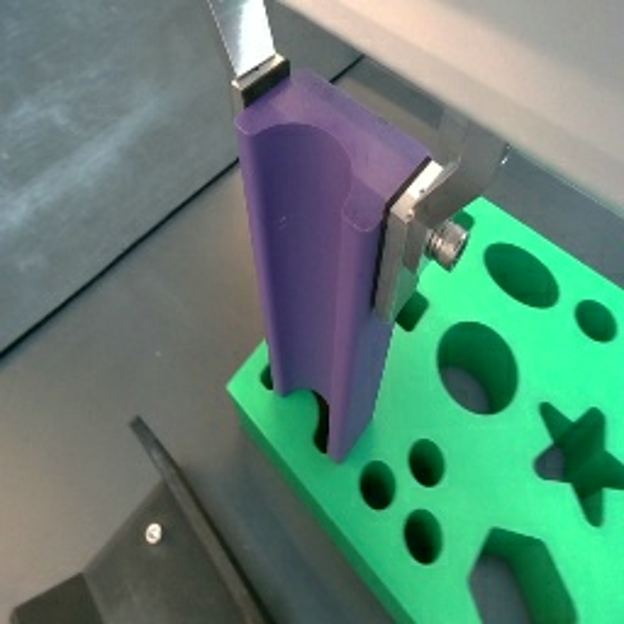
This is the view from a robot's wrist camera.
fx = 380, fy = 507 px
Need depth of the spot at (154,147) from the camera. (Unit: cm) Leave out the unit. 38.8
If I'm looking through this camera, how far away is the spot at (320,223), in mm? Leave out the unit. 146
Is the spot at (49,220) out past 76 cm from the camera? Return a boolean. False
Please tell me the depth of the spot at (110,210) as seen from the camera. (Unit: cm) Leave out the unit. 37.1
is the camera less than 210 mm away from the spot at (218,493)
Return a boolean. False
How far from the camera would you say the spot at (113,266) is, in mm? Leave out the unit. 373
